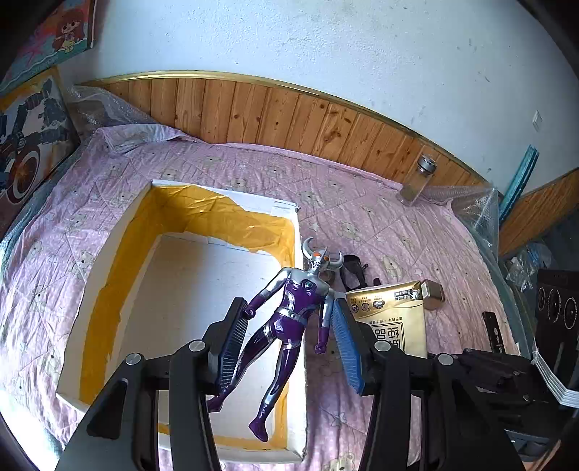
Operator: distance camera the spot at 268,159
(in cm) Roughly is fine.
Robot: Roughly 62 centimetres.
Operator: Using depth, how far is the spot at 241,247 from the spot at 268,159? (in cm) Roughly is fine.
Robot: Roughly 35 centimetres.
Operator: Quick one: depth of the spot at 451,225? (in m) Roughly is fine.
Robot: Roughly 0.72 metres.
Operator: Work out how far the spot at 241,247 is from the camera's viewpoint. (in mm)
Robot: Roughly 383 millimetres.
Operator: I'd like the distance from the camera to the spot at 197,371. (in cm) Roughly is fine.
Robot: Roughly 6 centimetres.
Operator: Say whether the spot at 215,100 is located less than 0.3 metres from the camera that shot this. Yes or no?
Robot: No.
